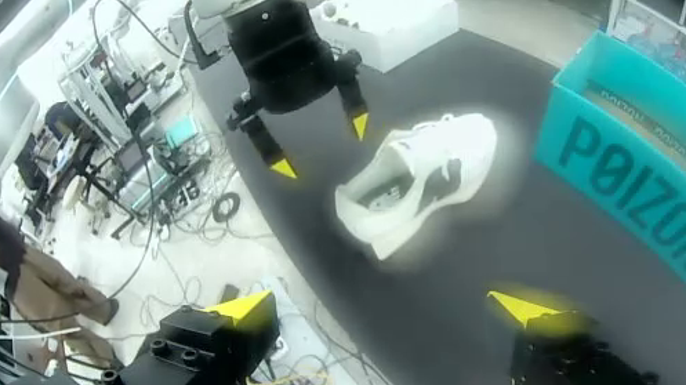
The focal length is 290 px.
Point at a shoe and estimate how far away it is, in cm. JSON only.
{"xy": [428, 167], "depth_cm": 35.7}
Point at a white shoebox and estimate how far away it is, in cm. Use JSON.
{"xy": [395, 39], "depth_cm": 60.3}
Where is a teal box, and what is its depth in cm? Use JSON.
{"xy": [616, 101], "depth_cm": 46.4}
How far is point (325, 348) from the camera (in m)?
0.94
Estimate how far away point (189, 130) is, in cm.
184.7
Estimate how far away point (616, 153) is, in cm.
29.8
